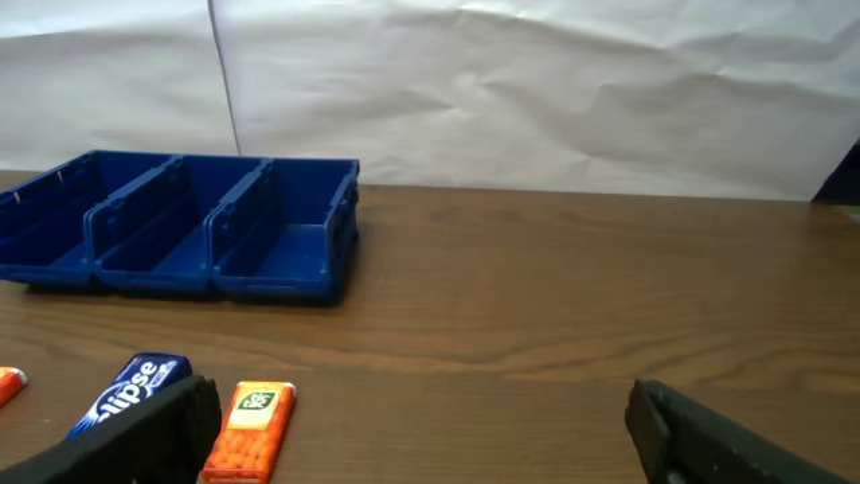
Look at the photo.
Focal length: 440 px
To measure how far the blue packet near (153, 370) is from the gripper, holding the tape's zero end at the blue packet near (153, 370), which way would the tape run as seen from the camera, left or right?
Answer: right
Suppose the image is mirrored across its vertical midline. Is the blue tray near (141, 222) then right or left of centre?
Answer: right
